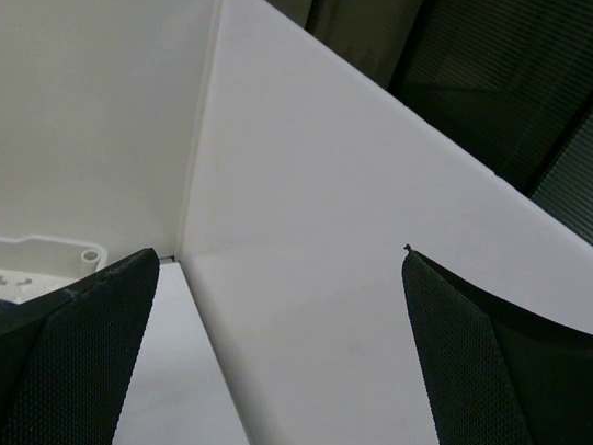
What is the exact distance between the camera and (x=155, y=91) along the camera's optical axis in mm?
648

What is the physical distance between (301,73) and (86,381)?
415 mm

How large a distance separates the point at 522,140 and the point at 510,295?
82.03 inches

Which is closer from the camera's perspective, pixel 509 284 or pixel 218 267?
pixel 509 284

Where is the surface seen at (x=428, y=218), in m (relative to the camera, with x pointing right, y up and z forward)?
(0.103, 0.003, 0.339)

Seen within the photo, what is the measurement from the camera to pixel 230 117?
0.63 meters

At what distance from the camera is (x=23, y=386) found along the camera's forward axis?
0.08 meters

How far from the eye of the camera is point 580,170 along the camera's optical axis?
1899 millimetres

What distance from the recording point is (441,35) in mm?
2378

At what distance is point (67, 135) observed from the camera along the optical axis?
63.1cm

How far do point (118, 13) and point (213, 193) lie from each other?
0.970 ft

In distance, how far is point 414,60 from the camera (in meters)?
2.58

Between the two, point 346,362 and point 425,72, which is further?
point 425,72

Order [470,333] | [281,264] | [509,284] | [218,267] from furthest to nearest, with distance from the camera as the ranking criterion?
[218,267], [281,264], [509,284], [470,333]

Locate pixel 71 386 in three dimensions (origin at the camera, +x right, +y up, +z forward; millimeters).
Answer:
(-50, -36, 96)

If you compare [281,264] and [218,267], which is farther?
[218,267]

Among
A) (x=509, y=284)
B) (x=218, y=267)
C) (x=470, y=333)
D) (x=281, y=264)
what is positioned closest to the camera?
(x=470, y=333)

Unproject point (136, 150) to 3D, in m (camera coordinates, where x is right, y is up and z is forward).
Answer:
(-0.264, 0.118, 0.702)

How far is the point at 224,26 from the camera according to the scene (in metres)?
0.61

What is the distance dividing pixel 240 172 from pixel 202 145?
0.493 ft

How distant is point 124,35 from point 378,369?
53.0 centimetres

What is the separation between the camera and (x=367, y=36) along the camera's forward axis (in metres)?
2.77

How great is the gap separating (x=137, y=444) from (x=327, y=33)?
3.04m
